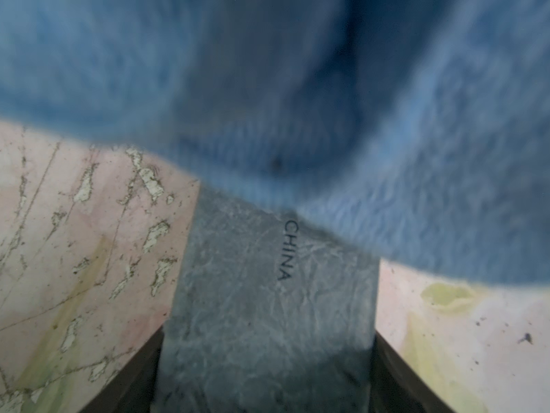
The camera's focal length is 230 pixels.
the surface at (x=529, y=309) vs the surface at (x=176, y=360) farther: the surface at (x=529, y=309)
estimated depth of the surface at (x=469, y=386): 12.4 centimeters
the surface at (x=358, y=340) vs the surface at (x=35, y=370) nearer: the surface at (x=358, y=340)
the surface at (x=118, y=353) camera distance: 11.5 centimeters
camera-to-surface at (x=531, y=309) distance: 12.8 centimeters
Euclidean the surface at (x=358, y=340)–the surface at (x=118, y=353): 11.8 centimeters
